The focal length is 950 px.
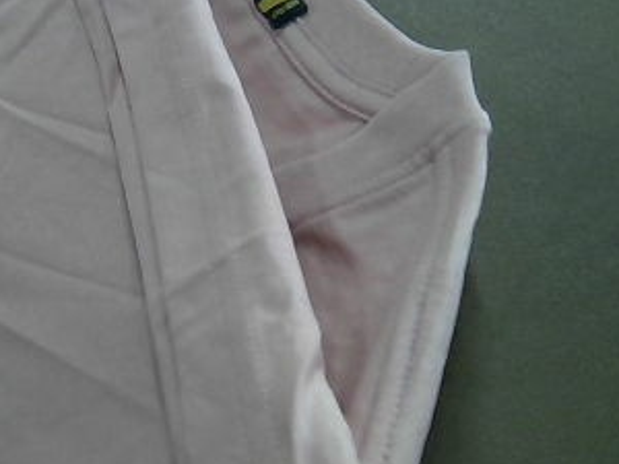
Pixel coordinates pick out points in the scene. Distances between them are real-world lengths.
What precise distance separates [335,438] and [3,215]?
11.8 cm

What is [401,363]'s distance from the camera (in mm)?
227

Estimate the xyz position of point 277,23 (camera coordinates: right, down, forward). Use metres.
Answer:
(-0.009, -0.059, 0.276)

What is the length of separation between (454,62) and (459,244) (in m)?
0.05

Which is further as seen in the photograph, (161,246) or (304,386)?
(161,246)

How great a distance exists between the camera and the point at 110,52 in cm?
27.2

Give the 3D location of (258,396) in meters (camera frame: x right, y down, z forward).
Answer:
(-0.011, 0.035, 0.199)

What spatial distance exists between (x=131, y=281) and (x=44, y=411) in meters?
0.04

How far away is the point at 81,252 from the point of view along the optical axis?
0.25 meters

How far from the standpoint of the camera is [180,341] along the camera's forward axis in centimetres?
21.6

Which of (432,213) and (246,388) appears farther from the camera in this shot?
(432,213)

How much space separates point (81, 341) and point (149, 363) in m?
0.02

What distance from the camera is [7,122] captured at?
0.27m

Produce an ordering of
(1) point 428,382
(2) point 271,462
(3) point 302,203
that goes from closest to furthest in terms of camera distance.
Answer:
(2) point 271,462 → (1) point 428,382 → (3) point 302,203

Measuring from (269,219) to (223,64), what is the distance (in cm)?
5.2

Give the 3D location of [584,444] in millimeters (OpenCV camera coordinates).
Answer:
(63, 49, 227)

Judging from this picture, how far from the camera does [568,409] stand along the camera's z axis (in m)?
0.23

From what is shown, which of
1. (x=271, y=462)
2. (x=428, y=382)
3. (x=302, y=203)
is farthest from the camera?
(x=302, y=203)

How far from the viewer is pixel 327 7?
277 millimetres

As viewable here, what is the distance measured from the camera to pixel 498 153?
257mm

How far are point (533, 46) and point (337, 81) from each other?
52 millimetres

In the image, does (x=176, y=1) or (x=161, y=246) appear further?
(x=176, y=1)

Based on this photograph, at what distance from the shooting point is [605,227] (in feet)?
0.81
